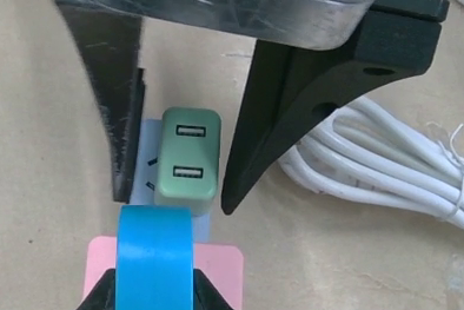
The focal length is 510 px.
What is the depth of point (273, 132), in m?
0.175
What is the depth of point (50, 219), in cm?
27.9
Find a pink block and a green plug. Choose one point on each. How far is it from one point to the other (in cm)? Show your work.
Pink block: at (217, 258), depth ≈ 19.3 cm
Green plug: at (192, 126), depth ≈ 21.8 cm
Difference across the image ≈ 5.3 cm
Depth difference = 21.8 − 19.3 = 2.5 cm
Straight-line distance = √(difference across the image² + depth difference²) = √(5.3² + 2.5²) = 5.9 cm
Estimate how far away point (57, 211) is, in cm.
28.0
